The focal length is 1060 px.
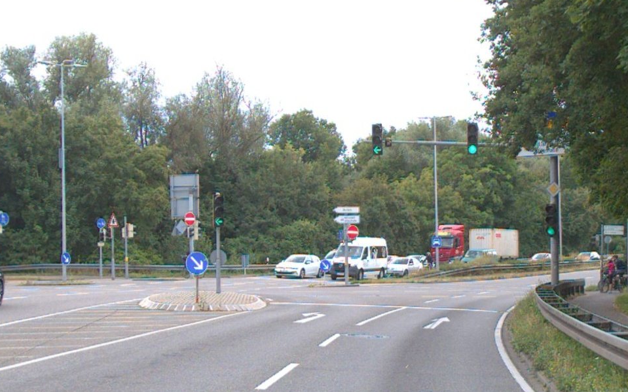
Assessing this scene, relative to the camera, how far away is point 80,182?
249 ft

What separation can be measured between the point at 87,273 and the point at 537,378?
6311 centimetres

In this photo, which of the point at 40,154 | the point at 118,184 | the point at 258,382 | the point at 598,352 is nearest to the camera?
the point at 258,382

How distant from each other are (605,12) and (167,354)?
810 cm

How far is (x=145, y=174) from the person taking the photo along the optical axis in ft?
263

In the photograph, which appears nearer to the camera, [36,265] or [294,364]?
[294,364]

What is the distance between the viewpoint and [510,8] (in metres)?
17.1

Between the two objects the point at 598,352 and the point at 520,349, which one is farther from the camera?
the point at 520,349

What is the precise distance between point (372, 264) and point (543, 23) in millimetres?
52998

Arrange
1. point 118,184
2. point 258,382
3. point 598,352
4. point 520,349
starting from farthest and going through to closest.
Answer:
point 118,184 → point 520,349 → point 598,352 → point 258,382

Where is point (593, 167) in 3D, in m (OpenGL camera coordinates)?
(10.42, 1.02, -39.01)

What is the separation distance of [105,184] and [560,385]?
2662 inches

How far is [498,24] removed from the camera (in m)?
17.3

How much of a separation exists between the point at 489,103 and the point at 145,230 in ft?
168

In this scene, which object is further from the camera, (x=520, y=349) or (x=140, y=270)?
(x=140, y=270)

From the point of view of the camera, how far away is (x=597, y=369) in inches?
492

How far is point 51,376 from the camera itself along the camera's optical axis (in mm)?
13085

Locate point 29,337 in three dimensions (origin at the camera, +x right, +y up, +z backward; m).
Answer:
(-5.15, -2.46, -19.38)

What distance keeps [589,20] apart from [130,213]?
2622 inches

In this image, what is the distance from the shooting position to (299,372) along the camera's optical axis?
46.8 ft

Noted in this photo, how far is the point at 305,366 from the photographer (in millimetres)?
14858

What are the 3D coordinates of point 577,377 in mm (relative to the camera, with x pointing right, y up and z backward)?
(3108, -2040, -12226)

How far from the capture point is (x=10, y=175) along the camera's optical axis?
73.3 metres
